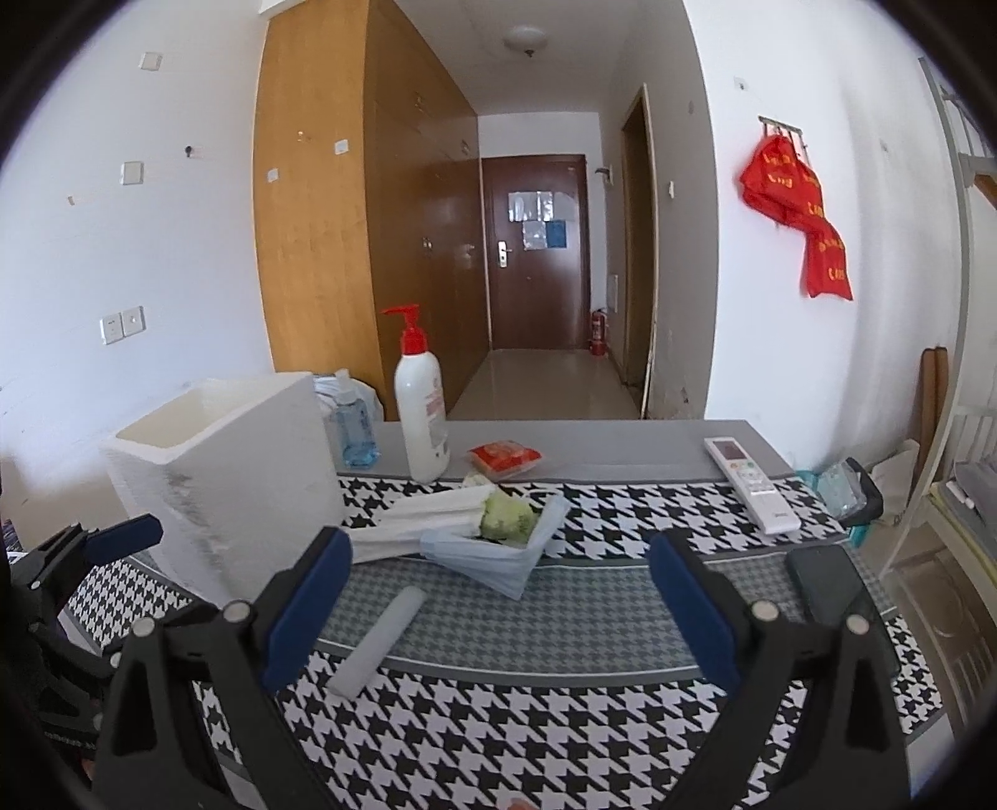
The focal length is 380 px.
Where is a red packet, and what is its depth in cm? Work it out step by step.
Pixel: (505, 458)
Endpoints: (476, 469), (527, 447)
Size in pixels = sqrt((527 - 476)**2 + (469 - 447)**2) = 56 px
Actual size ~ 6.5 cm
Distance from the camera = focal length * actual size / size in pixels = 380 * 6.5 / 56 = 44.1 cm
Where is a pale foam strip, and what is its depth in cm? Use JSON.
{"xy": [379, 639], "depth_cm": 23.4}
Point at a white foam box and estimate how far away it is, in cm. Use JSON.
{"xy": [231, 474], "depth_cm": 22.2}
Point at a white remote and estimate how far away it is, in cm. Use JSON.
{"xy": [751, 483], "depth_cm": 35.1}
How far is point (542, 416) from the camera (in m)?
2.415
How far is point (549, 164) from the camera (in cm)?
309.7
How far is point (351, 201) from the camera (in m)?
1.219
